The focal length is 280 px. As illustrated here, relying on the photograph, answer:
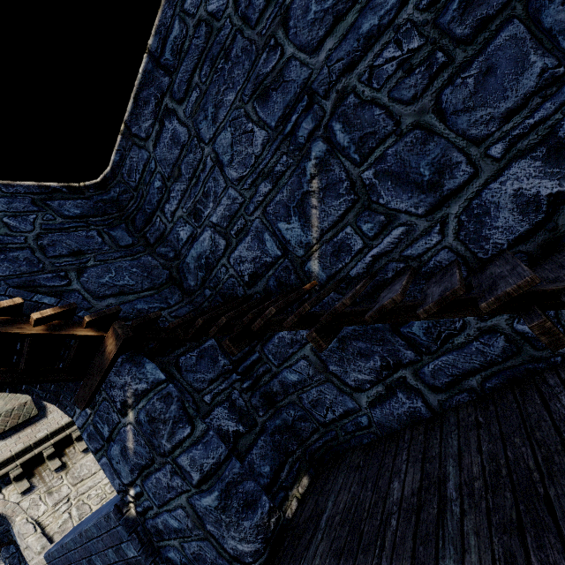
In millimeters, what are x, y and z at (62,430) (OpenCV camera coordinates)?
(-8985, 6032, 11523)

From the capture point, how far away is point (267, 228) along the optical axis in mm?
3662

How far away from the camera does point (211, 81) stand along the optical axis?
11.6ft

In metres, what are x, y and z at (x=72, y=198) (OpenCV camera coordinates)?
(-3.38, -1.36, 4.55)

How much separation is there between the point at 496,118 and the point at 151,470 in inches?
201

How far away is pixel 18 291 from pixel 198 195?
7.86ft

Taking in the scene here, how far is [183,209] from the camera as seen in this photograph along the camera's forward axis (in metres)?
4.32

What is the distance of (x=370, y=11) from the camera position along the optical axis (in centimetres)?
256

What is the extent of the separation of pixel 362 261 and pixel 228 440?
9.23ft

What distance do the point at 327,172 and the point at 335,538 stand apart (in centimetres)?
365

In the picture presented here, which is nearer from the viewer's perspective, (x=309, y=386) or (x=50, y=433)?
(x=309, y=386)

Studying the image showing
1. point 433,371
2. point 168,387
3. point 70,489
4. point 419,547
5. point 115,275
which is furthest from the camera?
point 70,489

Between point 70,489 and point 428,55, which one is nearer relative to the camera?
point 428,55

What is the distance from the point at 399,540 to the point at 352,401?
1.57 m

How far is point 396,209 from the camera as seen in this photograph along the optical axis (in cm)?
286

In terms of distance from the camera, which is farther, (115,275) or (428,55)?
(115,275)

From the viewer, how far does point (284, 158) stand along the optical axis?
130 inches

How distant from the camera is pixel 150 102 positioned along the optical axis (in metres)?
4.11

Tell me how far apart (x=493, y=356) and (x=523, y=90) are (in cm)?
229

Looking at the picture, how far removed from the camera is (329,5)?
2.70 metres

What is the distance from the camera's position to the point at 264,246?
3754 millimetres

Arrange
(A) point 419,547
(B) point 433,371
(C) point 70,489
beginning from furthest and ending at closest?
(C) point 70,489
(B) point 433,371
(A) point 419,547

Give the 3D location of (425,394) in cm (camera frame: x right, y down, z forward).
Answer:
(161, 126, 318)
